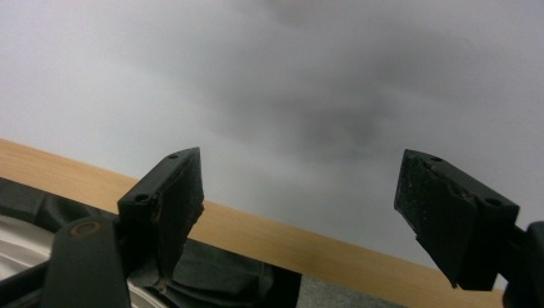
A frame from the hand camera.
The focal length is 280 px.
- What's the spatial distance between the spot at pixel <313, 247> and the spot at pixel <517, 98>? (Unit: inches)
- 4.9 inches
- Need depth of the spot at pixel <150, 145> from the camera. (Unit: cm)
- 14.7 centimeters
